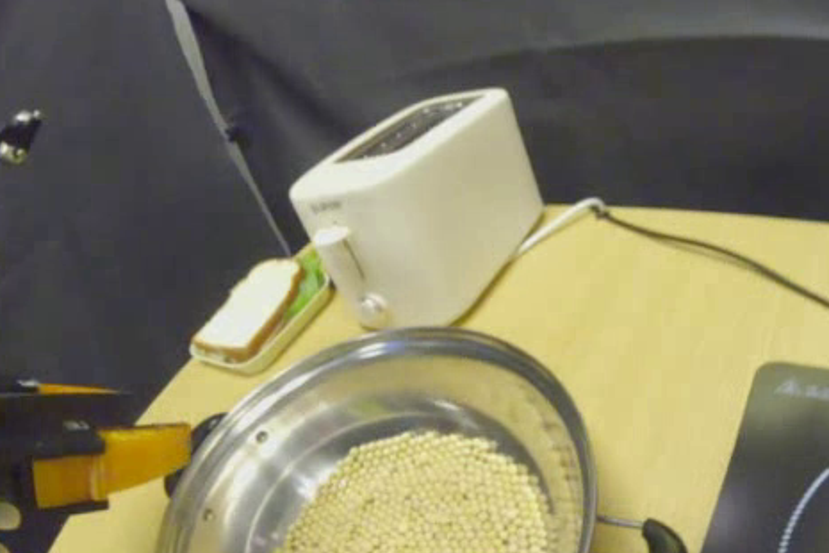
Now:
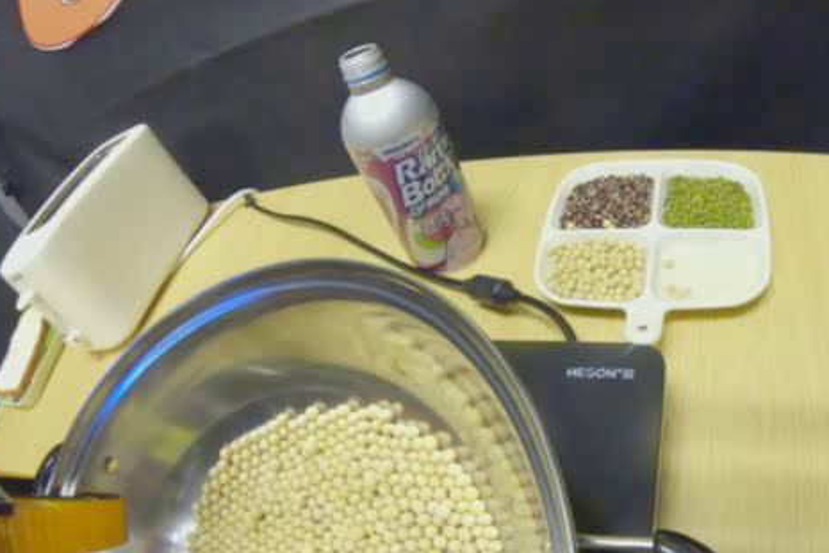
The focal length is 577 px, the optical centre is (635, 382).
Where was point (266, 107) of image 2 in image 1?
[618, 118]
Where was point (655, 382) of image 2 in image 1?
out of view
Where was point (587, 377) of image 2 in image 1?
out of view
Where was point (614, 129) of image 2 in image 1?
out of view
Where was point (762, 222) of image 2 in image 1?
out of view
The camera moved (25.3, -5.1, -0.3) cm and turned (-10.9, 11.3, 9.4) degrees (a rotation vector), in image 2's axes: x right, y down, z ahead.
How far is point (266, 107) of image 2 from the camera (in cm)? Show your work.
Same point in image 1: (618, 118)
Lens distortion: too large to triangulate
Depth ≈ 47.8 cm
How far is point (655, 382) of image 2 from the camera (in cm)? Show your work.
Same point in image 1: out of view, so can't triangulate
Depth ≈ 27.8 cm
